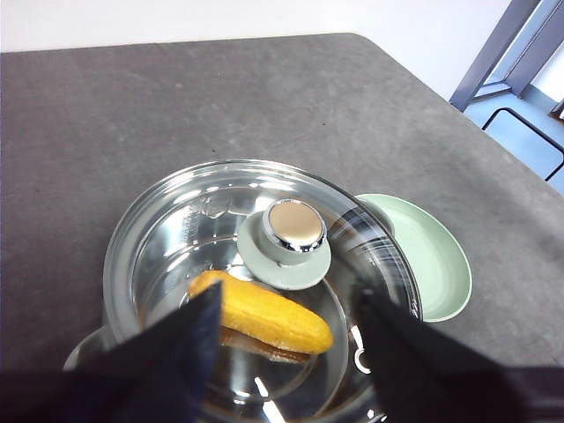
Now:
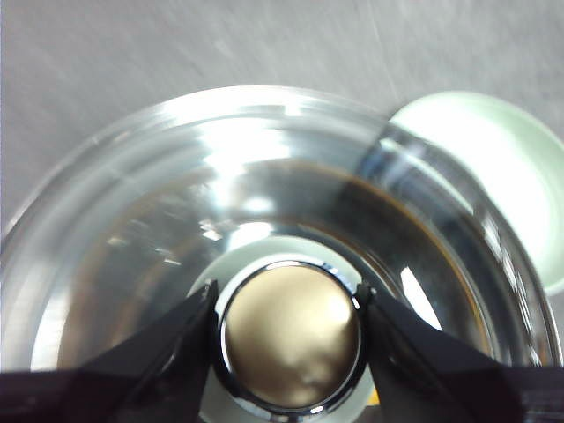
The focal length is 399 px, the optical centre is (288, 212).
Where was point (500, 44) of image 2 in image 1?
[417, 175]
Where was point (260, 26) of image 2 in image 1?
[260, 136]
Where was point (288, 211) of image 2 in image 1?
hidden
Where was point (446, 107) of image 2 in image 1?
[379, 203]
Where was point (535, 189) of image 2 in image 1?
[436, 263]
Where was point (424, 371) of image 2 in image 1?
on the gripper
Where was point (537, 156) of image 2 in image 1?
[437, 242]
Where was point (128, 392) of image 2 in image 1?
on the gripper
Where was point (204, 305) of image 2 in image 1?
on the gripper
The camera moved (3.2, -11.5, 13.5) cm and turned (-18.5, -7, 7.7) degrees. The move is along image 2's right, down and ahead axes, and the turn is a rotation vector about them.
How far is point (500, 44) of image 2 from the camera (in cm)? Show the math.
Same point in image 1: (417, 175)
Lens distortion: small
Without the rotation = (417, 175) rotated by (18.5, 7, -7.7) degrees = (473, 6)
Disparity in y = 6 - 44 = -38 px
Pixels from centre = 6 - 212 = -206 px
Depth = (focal length * move down - pixels from centre * move ahead) / disparity = (399 * (-11.5) - (-206) * 13.5) / (-38) = (-4588.5 - (-2781)) / (-38) = -1807.5 / (-38) = 47.6 cm
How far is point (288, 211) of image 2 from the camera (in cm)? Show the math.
Same point in image 1: hidden, so can't triangulate
Depth ≈ 19.6 cm
